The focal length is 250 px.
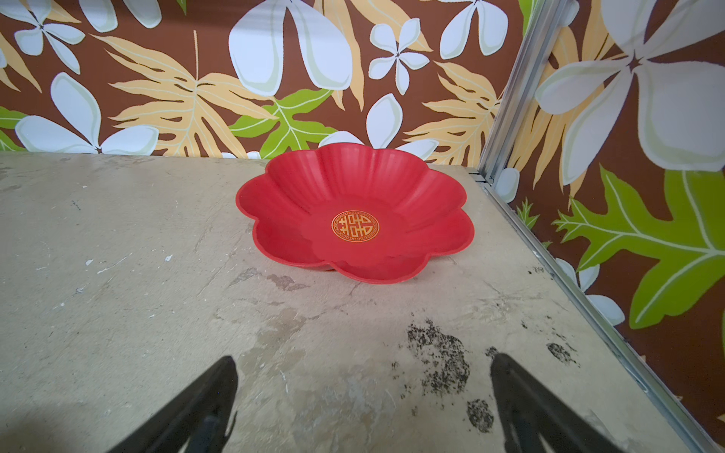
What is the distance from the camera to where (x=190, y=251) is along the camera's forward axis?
0.271 m

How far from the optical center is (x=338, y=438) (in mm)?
163

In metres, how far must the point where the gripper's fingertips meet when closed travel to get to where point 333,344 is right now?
0.123

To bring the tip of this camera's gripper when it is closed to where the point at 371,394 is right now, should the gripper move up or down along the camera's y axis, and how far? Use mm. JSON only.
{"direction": "down", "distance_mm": 63}

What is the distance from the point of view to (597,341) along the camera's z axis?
0.227m

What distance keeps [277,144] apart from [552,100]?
45.4 cm

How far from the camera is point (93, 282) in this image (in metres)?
0.233

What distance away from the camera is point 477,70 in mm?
423

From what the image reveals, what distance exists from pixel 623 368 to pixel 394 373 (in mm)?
192

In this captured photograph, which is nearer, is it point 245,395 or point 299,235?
point 245,395

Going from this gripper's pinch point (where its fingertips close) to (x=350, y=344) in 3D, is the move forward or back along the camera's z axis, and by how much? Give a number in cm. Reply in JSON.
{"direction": "forward", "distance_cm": 11.4}

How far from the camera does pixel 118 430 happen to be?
157 millimetres

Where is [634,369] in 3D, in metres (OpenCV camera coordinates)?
(0.227, 0.112, 0.212)

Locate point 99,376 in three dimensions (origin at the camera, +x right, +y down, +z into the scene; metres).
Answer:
(-0.184, 0.099, 0.178)

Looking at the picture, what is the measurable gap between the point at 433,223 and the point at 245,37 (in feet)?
1.220

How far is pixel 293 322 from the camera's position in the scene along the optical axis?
0.721 ft

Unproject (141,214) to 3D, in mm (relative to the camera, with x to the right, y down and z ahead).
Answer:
(-270, -12, 312)

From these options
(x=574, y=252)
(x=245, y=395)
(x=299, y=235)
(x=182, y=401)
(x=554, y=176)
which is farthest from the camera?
(x=554, y=176)

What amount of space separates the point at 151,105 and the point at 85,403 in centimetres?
42.3

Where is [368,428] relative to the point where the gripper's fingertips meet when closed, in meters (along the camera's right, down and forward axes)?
(0.005, 0.074, 0.073)

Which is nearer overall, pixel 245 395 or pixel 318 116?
pixel 245 395

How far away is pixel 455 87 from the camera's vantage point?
0.436 meters

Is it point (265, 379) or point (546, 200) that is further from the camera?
point (546, 200)

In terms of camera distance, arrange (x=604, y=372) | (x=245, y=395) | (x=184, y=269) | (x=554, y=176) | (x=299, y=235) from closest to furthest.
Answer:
(x=245, y=395) → (x=604, y=372) → (x=184, y=269) → (x=299, y=235) → (x=554, y=176)

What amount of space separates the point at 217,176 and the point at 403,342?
13.90 inches

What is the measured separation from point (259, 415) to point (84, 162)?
0.472m

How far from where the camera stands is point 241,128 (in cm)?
45.1
